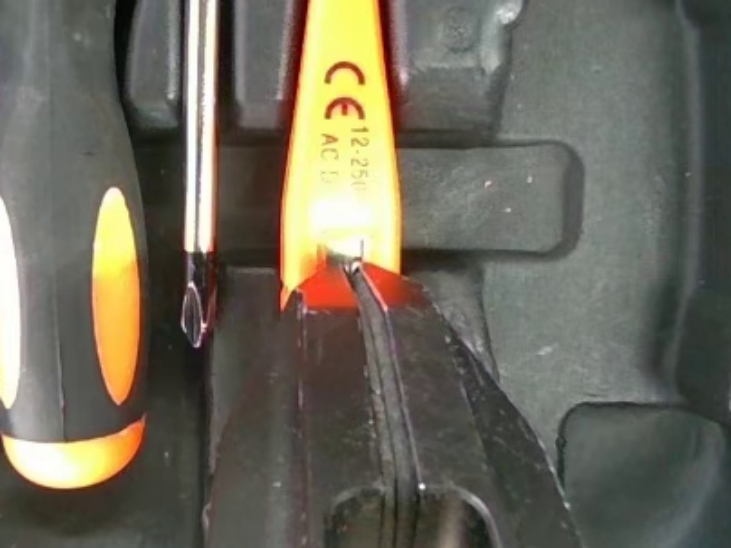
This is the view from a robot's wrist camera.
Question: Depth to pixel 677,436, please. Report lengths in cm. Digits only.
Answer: 12.8

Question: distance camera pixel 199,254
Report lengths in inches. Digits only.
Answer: 4.2

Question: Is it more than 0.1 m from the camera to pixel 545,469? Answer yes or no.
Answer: no

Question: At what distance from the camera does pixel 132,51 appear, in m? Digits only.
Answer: 0.100

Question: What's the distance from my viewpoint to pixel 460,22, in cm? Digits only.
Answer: 9.9

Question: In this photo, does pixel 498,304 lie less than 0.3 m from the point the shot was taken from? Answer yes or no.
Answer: yes

